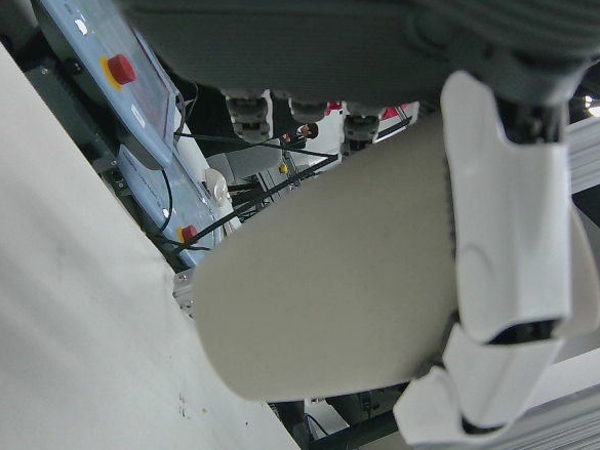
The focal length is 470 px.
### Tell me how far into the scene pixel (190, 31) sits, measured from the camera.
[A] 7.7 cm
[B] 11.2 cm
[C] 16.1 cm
[A] 7.7 cm

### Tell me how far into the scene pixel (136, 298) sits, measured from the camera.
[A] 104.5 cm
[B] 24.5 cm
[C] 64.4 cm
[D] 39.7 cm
[D] 39.7 cm

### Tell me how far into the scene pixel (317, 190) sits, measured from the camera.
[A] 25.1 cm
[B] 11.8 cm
[B] 11.8 cm

